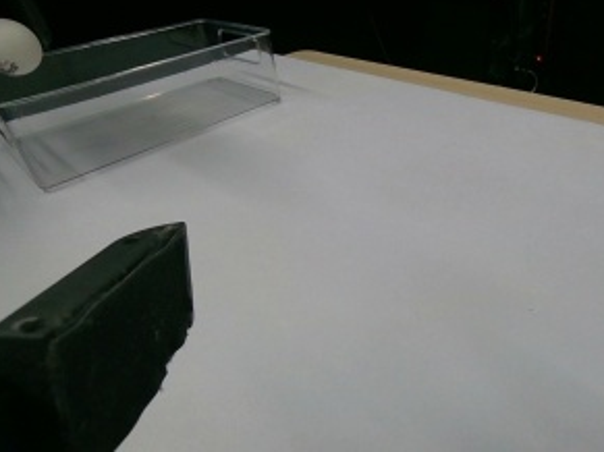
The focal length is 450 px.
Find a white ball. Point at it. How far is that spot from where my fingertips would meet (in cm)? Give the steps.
Where the fingertips would meet: at (400, 229), depth ≈ 11.2 cm
White ball: at (9, 42), depth ≈ 32.8 cm
Forward = object depth − fingertip depth = 32.8 − 11.2 = 21.6 cm
Right of the fingertips ≈ -26.9 cm
Down from the fingertips ≈ -12.4 cm
Total distance = √(forward² + right² + down²) = √(21.6² + (-26.9)² + (-12.4)²) = 36.7 cm
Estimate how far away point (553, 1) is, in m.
1.61
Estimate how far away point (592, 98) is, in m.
1.47
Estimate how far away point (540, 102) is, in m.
0.51
